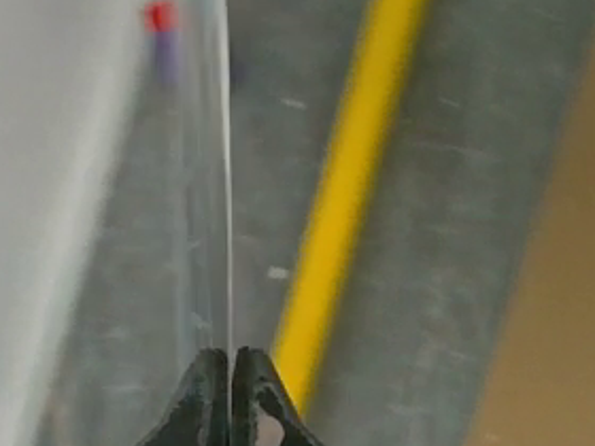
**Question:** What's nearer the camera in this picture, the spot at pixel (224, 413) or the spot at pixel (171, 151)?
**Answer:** spot at pixel (224, 413)

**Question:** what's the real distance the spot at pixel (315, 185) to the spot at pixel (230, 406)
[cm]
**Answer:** 41.1

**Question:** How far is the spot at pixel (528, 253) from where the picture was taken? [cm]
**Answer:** 45.1

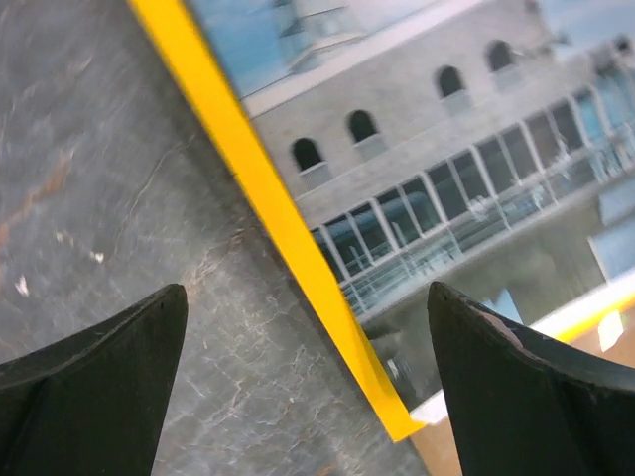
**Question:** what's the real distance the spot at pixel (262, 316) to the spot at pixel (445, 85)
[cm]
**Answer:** 18.4

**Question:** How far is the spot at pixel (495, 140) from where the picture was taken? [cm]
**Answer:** 27.2

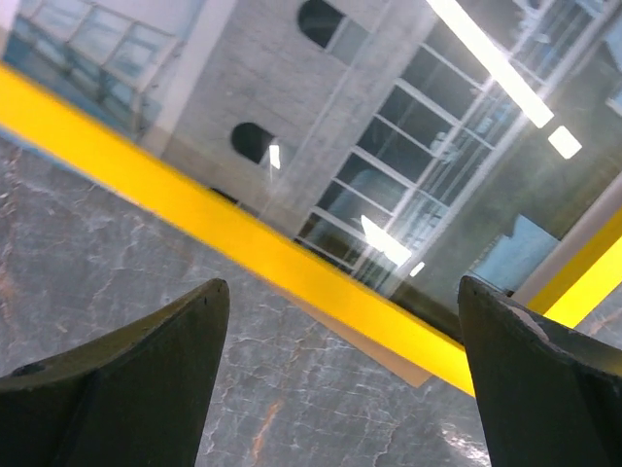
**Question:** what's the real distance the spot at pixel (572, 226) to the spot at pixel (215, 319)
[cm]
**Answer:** 19.0

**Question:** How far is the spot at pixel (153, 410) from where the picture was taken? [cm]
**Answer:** 9.3

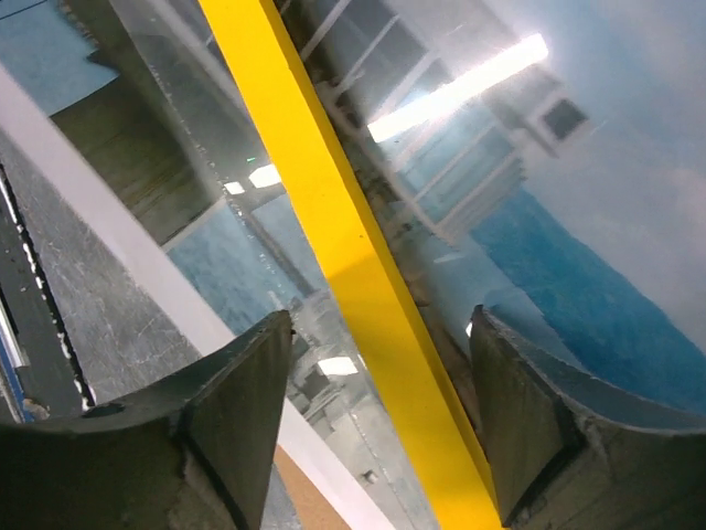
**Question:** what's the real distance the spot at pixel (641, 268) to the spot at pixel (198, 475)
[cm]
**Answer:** 12.0

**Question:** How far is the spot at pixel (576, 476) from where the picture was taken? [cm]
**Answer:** 6.3

